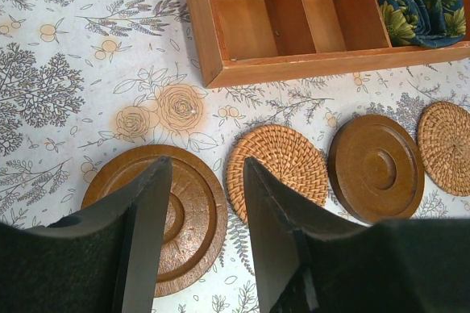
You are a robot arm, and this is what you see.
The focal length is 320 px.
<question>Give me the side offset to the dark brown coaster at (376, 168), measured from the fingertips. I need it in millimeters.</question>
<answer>164 millimeters right to line up with the dark brown coaster at (376, 168).</answer>
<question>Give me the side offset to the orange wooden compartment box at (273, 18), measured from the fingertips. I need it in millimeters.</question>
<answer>62 millimeters right to line up with the orange wooden compartment box at (273, 18).</answer>
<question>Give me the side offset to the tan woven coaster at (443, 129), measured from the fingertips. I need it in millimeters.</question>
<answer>263 millimeters right to line up with the tan woven coaster at (443, 129).</answer>
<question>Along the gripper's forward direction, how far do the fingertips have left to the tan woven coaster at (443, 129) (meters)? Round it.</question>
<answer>0.14 meters forward.</answer>
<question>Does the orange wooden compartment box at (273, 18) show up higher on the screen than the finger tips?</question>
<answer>Yes.</answer>
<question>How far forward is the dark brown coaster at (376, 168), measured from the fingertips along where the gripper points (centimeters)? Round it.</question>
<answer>About 8 centimeters along the axis.</answer>
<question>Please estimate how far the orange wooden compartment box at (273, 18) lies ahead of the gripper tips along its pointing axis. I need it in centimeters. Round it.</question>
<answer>Around 19 centimeters to go.</answer>
